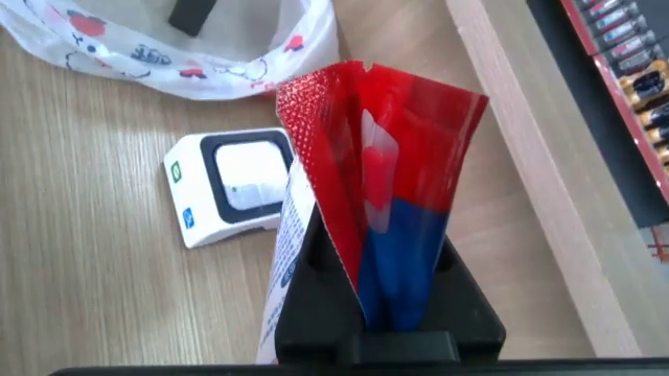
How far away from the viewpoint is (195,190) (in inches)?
11.34

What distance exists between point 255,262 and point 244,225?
70mm

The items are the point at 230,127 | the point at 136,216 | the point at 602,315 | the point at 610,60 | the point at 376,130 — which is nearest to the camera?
the point at 376,130

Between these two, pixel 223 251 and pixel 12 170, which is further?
pixel 223 251

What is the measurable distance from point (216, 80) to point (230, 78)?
0.016 metres

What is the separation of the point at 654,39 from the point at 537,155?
5.054ft

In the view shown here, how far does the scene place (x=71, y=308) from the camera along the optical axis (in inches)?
9.72

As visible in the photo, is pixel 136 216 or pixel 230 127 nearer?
pixel 136 216

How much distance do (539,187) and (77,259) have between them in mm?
351

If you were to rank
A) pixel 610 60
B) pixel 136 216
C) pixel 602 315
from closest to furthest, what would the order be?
pixel 602 315 < pixel 136 216 < pixel 610 60

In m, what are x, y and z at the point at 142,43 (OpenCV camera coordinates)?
(-0.200, -0.150, 0.355)

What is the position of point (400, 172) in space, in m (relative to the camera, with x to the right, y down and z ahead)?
(0.012, -0.002, 0.061)

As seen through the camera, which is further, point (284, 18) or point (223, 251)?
point (284, 18)

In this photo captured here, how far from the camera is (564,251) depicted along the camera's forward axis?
231 mm

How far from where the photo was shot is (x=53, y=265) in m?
0.249

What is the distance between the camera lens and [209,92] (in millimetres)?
345

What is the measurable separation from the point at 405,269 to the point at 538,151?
22.8 cm

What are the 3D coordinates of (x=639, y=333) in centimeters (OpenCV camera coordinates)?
(20.1, 9.8, 22.0)

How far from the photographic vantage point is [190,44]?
0.399 meters

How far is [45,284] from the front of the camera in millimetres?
242

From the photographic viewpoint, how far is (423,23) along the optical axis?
0.490m

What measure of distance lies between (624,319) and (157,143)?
399 millimetres

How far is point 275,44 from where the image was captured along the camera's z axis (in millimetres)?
478
